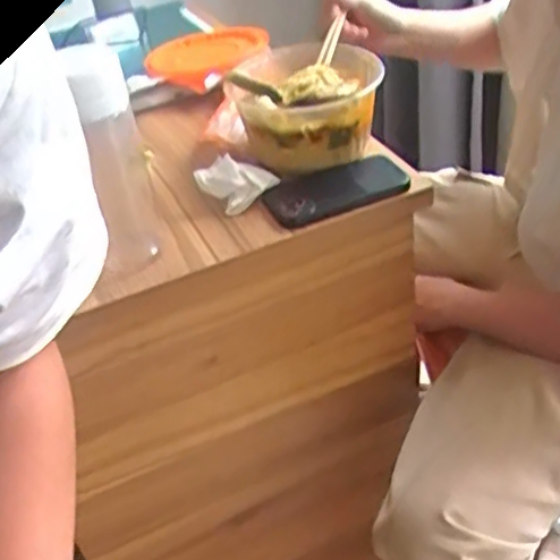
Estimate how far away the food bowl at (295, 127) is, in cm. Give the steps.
Edge pixels: (226, 86), (379, 85)
Physical size ≈ 17.4 cm
Apparent size = sqrt((379 - 226)^2 + (86 - 85)^2) = 153 px
Focal length ≈ 740 px
Distance from the camera = focal length * physical size / apparent size = 740 * 17.4 / 153 = 84.2 cm
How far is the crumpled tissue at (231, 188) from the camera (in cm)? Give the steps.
Edge pixels: (225, 214), (274, 174)
Physical size ≈ 6.8 cm
Apparent size = sqrt((274 - 225)^2 + (214 - 174)^2) = 63 px
Distance from the camera = focal length * physical size / apparent size = 740 * 6.8 / 63 = 79.9 cm
